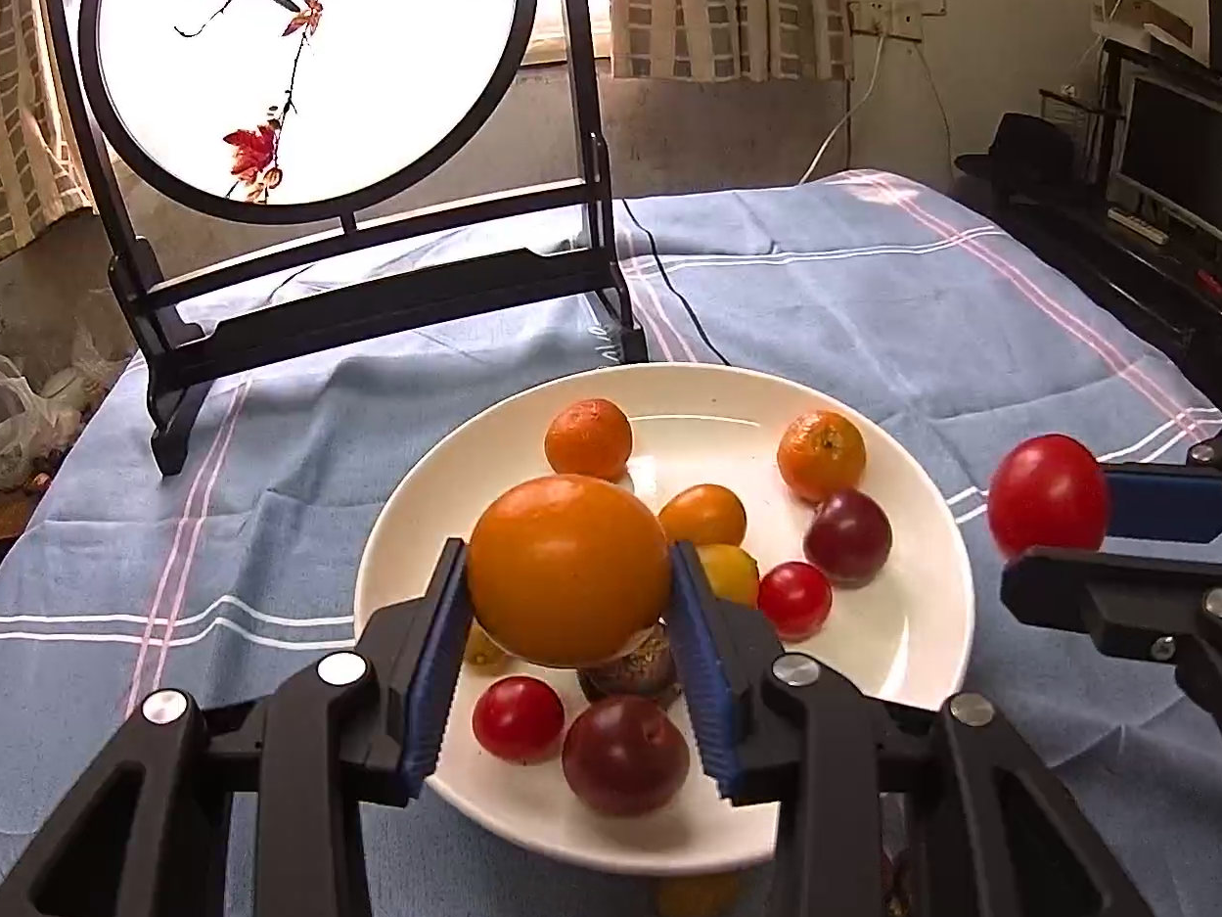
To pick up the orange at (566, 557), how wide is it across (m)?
Roughly 0.04m.

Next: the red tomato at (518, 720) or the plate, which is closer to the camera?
Closer: the red tomato

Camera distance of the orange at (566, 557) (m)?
Around 0.10m.

